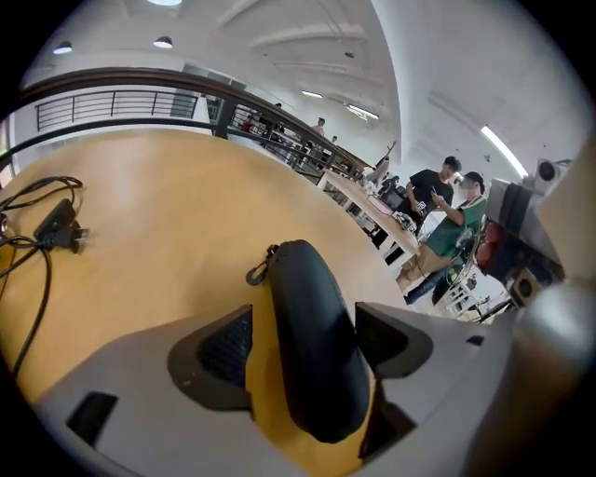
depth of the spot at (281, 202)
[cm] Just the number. 30.2
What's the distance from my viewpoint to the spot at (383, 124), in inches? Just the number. 146.9
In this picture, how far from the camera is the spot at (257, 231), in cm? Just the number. 19.7
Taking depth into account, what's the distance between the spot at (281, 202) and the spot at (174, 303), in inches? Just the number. 10.3
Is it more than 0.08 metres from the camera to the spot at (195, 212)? yes
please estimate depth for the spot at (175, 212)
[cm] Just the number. 14.1
